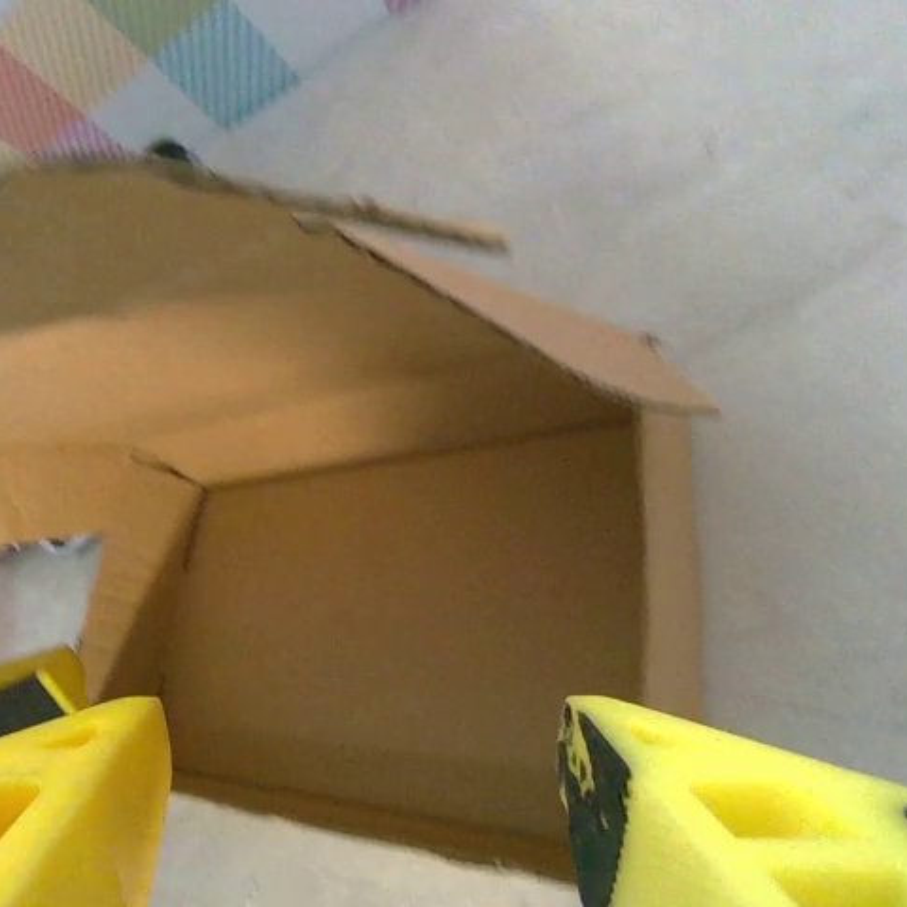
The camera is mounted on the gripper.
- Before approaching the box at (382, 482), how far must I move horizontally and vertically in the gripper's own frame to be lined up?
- 12 mm right; 92 mm down.
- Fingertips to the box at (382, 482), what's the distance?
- 257 mm.
